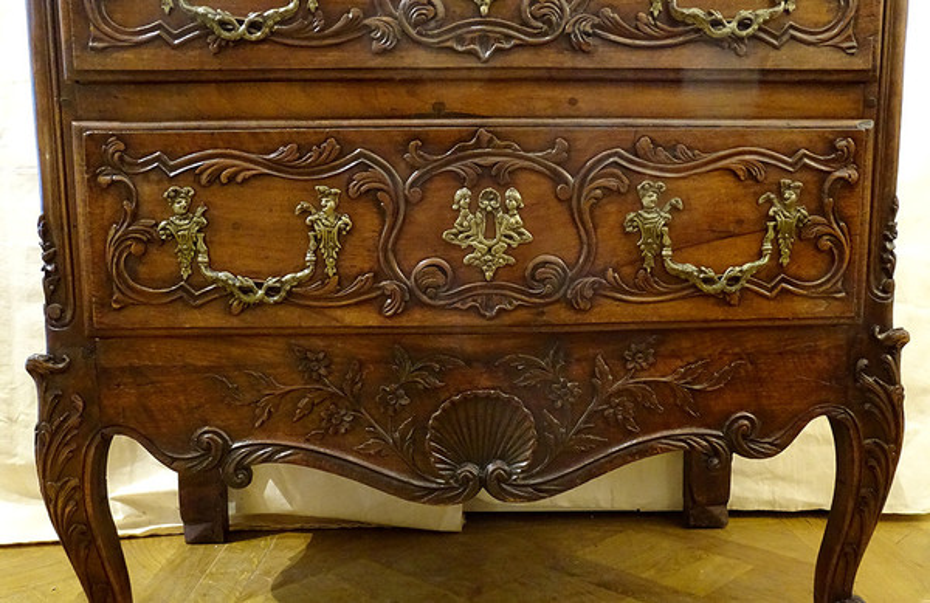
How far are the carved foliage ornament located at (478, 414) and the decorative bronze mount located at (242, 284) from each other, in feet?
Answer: 1.1ft
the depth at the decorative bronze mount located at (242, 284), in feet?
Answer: 4.6ft
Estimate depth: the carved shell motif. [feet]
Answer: 4.9ft
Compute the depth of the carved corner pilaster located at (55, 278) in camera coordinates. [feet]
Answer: 4.7ft
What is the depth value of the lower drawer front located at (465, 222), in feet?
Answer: 4.7ft
